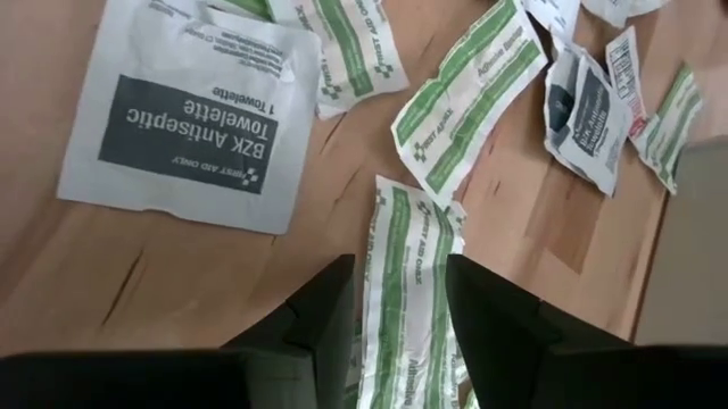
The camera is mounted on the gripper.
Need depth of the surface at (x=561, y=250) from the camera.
15.9 cm
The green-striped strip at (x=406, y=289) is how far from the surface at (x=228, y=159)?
6.5 cm
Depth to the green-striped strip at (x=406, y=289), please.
11.6 cm
